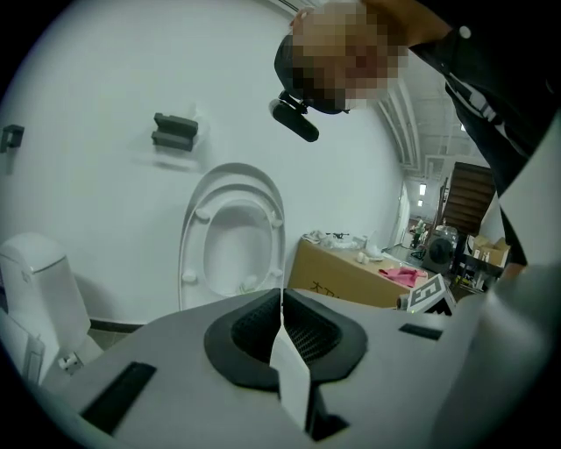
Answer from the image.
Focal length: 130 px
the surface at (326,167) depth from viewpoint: 92 centimeters
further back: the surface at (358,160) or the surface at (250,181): The surface at (358,160)
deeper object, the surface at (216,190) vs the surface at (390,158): The surface at (390,158)
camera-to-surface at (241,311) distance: 7 centimeters
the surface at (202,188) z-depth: 37 centimeters
